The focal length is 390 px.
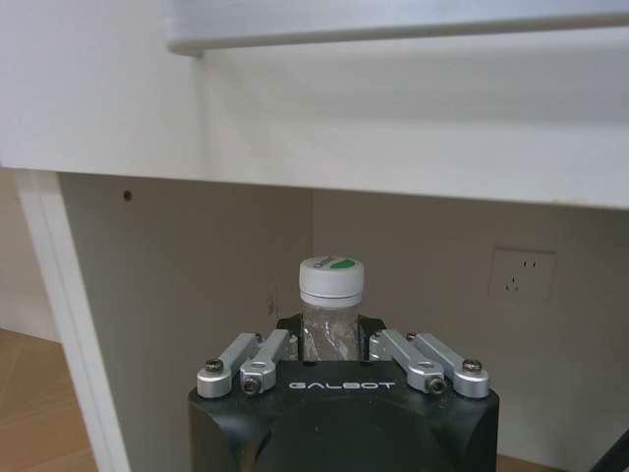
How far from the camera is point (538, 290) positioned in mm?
540

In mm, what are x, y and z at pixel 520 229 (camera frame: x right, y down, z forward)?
(289, -13, 526)

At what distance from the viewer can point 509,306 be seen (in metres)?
0.559

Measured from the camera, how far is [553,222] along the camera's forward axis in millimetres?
513

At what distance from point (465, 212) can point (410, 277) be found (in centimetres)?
12.9

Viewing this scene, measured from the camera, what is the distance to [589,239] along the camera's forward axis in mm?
503

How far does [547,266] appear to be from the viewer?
52.7 cm

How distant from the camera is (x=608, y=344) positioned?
53.1 cm

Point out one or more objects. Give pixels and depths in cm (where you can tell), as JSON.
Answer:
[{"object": "white side panel", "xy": [69, 315]}, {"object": "long white desk", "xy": [393, 147]}, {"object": "wall socket", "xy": [521, 276], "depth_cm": 54.2}]

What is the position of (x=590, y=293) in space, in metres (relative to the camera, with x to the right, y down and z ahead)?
(0.380, 0.074, 0.518)

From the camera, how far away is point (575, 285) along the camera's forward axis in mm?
522

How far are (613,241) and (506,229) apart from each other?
127 millimetres

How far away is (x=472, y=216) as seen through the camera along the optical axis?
1.780 ft
